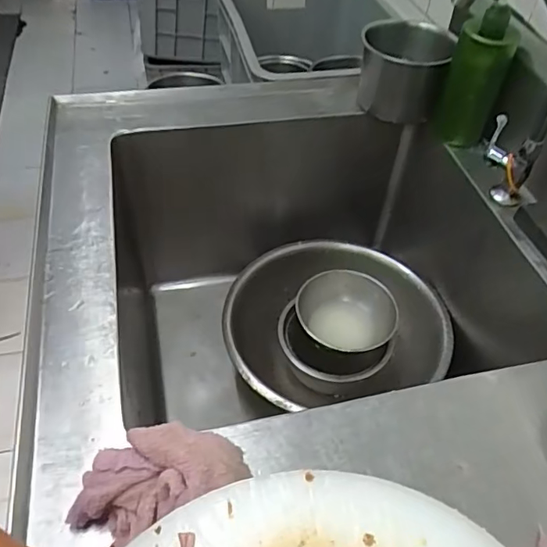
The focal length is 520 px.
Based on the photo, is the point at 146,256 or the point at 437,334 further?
the point at 146,256

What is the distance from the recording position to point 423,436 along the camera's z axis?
48.1 centimetres

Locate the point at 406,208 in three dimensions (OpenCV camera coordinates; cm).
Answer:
(25.9, -12.7, 100.1)

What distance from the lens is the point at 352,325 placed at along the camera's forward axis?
91.0 cm

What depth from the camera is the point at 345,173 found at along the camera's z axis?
0.95 m

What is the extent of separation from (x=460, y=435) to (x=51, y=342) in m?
0.42

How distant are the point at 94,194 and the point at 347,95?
0.49 metres

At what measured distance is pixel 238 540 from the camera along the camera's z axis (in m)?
0.33

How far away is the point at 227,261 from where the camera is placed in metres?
1.05

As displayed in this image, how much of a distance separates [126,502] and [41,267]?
325 mm

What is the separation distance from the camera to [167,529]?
1.117 feet

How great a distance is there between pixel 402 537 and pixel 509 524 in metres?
0.15

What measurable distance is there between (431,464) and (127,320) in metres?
0.71

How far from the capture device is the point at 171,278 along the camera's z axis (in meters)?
1.06

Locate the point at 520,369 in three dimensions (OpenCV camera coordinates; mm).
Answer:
(266, 103, 544)

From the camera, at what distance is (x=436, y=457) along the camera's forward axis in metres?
0.47

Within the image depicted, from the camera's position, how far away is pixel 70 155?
30.73 inches

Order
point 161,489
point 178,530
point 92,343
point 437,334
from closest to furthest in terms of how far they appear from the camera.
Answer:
point 178,530 → point 161,489 → point 92,343 → point 437,334

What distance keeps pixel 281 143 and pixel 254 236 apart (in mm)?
199

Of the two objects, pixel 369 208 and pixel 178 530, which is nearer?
pixel 178 530

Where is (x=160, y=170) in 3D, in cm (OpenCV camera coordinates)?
(-18.6, -17.0, 86.7)

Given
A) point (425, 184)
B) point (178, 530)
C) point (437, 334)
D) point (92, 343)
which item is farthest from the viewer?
point (425, 184)
